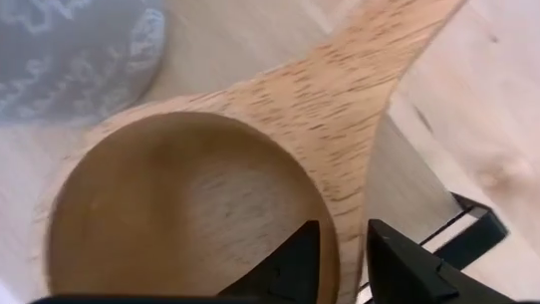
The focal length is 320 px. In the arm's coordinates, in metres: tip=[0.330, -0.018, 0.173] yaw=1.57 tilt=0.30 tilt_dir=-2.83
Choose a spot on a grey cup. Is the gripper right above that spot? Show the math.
Grey cup: at (74, 45)
Where the gripper would land: (344, 234)
Error right in the picture: about -0.077 m
Error up in the picture: about 0.058 m
Picture right, in the arm's axes = (cos(yaw), sin(yaw)) = (cos(1.57), sin(1.57)) = (0.001, 1.000)
Picture up, in the arm's axes = (-sin(yaw), cos(yaw)) = (-1.000, 0.001)
Move = error right * picture right + error up * picture up = -0.077 * (0.001, 1.000) + 0.058 * (-1.000, 0.001) = (-0.058, -0.077) m
New position = tip + move = (0.330, -0.018) + (-0.058, -0.077) = (0.272, -0.095) m
Length of the move = sqrt((-0.058)^2 + (-0.077)^2) = 0.096 m
Lined up (within 0.02 m)? 0.096 >= 0.02, so no
